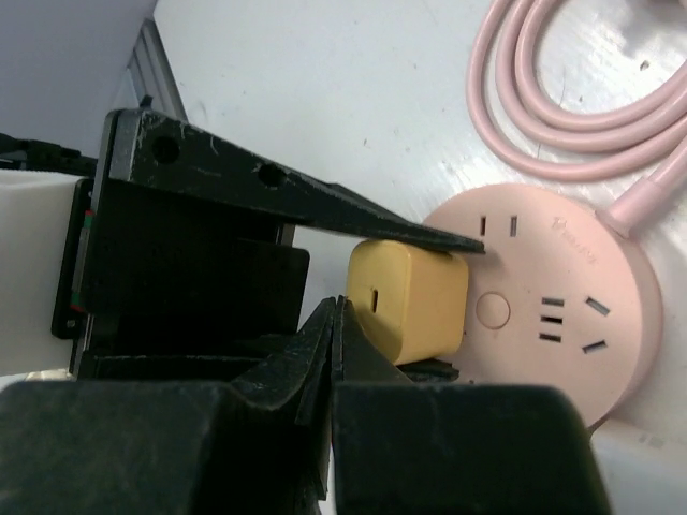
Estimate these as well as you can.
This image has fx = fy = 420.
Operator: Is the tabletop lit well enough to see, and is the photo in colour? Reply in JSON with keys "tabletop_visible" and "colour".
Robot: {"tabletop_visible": true, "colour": true}
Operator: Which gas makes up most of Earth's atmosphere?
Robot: Nitrogen
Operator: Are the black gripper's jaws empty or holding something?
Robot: Holding a yellow block-like object
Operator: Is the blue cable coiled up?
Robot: The coiled cable is pink, not blue.
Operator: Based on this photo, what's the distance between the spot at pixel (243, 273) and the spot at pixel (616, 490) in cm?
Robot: 16.3 centimeters
